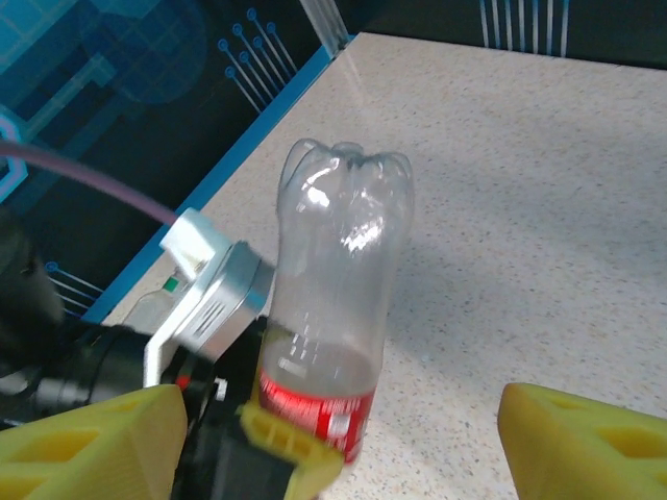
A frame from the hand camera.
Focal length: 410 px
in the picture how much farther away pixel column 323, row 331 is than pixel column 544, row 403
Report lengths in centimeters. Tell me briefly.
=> My estimate is 11.7 cm.
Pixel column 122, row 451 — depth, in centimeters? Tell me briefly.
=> It's about 6.8 cm away.
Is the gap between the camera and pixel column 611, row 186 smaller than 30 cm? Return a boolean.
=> false
